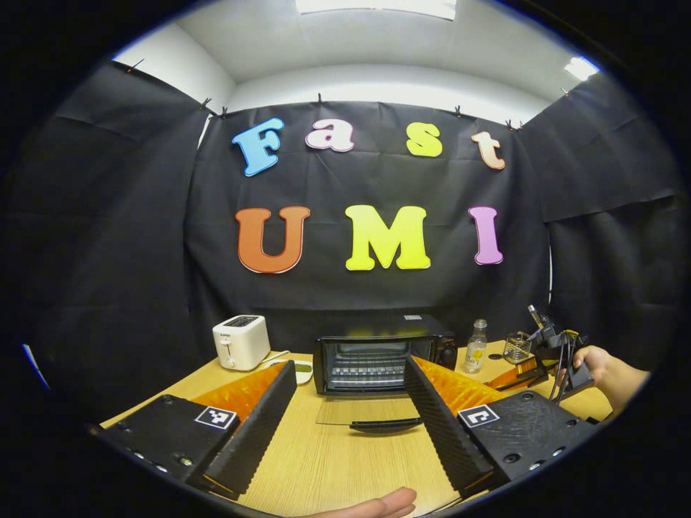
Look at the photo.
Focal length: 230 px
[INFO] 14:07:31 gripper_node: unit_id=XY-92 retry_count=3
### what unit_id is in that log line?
unit_id is XY-92

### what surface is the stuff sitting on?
It's all on a light wood-grain table.

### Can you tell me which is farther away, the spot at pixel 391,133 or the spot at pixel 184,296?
The farther one is the spot at pixel 391,133.

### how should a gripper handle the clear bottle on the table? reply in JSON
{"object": "clear bottle", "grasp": "around the body, from the side", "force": "gentle but firm", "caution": "may be glass, keep it upright and avoid knocking it over"}

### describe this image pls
A fisheye view past two gripper jaws shows a table with a white toaster, a black toaster oven with its door open and a clear bottle, in front of a black curtain with colorful letters spelling "Fast UMI", while a person's hand holds a black device at the right.

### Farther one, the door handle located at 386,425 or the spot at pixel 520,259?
The spot at pixel 520,259 is farther.

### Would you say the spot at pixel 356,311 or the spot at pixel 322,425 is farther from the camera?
The farther one is the spot at pixel 356,311.

